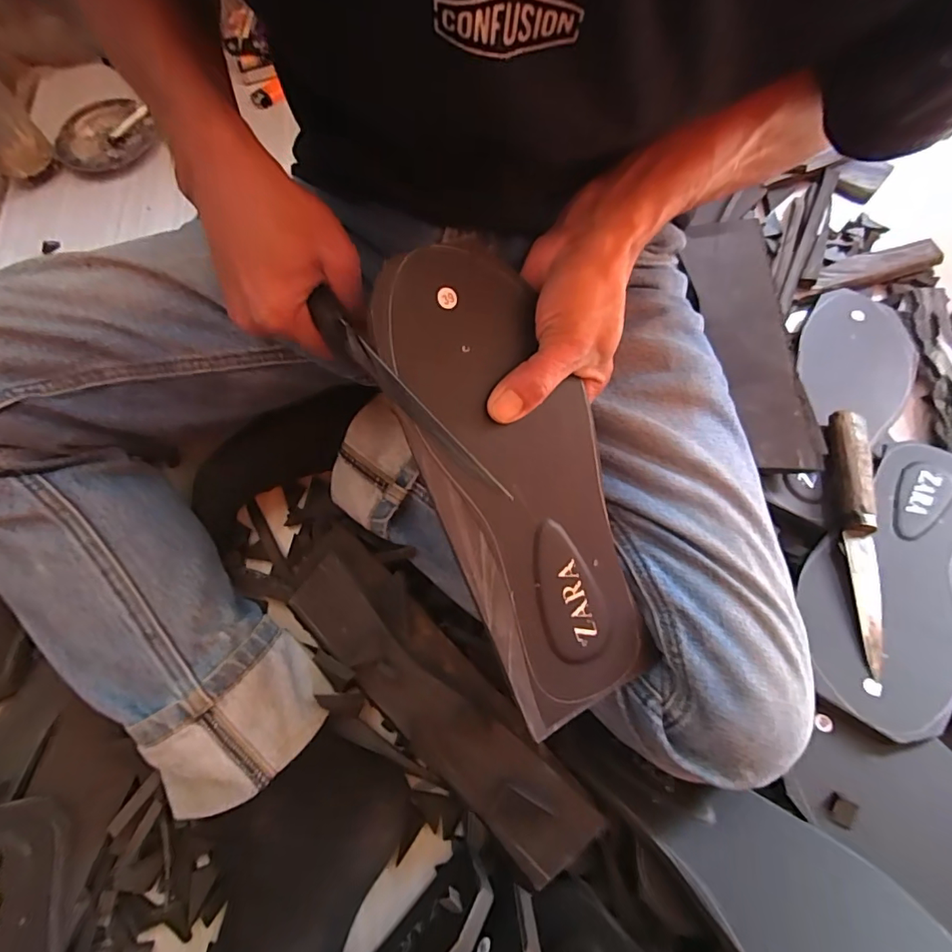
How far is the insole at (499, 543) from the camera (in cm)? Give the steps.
Opposite edges: (425, 247), (610, 691)
Real size ≈ 26.0 cm
Apparent size = √((610 − 425)² + (691 − 247)²) = 481 px
Focal length ≈ 500 px
Distance = focal length × real size ÷ apparent size = 500 × 26.0 ÷ 481 = 27.0 cm
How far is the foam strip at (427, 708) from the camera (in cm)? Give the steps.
Opposite edges: (306, 554), (578, 860)
Real size ≈ 28.5 cm
Apparent size = √((578 − 306)² + (860 − 554)²) = 409 px
Distance = focal length × real size ÷ apparent size = 500 × 28.5 ÷ 409 = 34.8 cm
